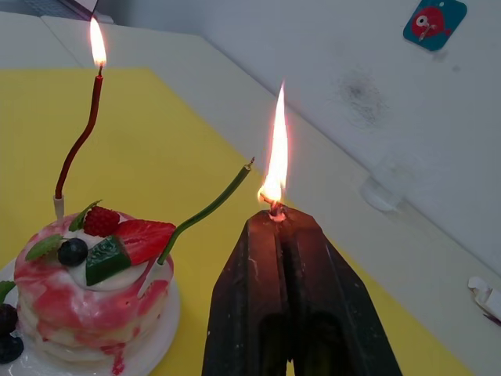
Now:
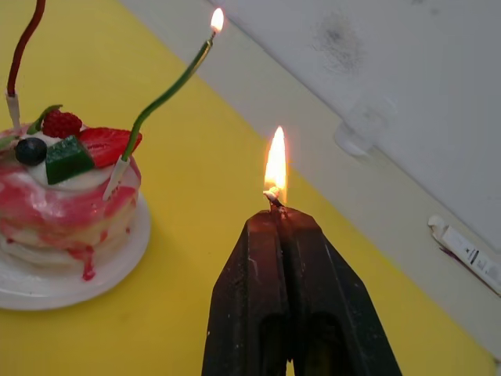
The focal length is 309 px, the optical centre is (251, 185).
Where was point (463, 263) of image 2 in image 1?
out of view
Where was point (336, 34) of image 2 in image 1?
[357, 90]
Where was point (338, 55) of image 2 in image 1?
[361, 109]
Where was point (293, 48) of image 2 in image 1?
[316, 103]
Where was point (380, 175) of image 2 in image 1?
[411, 231]
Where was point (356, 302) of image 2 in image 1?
on the gripper
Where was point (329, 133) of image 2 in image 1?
[355, 188]
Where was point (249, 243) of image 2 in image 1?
on the gripper
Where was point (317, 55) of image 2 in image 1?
[339, 110]
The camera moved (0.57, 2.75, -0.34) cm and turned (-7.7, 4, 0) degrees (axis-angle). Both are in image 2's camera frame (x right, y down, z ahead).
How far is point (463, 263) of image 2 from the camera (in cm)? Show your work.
Match in image 1: out of view, so can't triangulate
Estimated depth ≈ 51.9 cm
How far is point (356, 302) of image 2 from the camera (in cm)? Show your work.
Match in image 1: it moves with the camera, so can't triangulate
Estimated depth ≈ 6.2 cm
